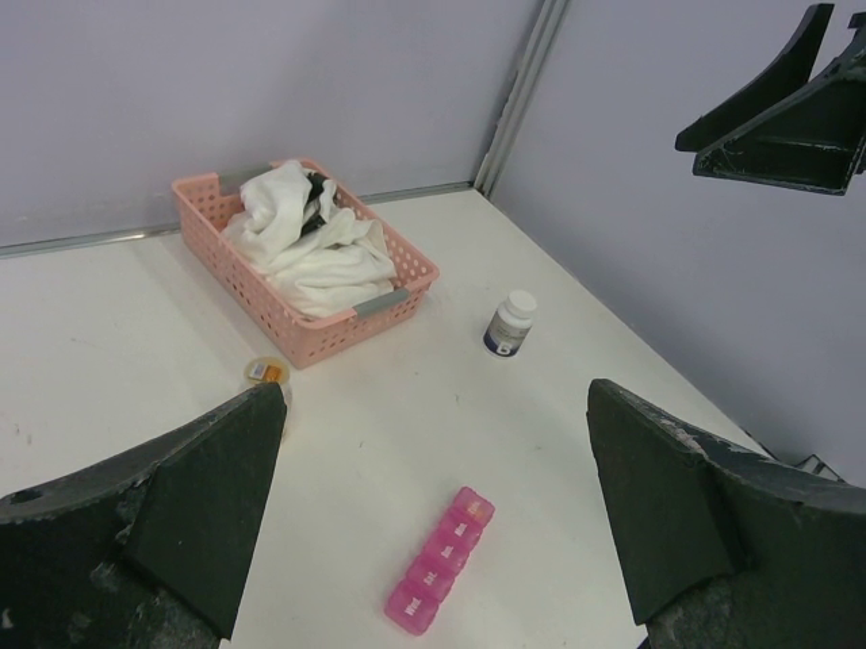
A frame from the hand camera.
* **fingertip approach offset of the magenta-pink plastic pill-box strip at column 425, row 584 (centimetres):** 3.4
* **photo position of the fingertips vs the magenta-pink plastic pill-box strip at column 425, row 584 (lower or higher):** higher
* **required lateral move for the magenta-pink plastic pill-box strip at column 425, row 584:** left
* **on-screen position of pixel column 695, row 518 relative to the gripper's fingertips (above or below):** below
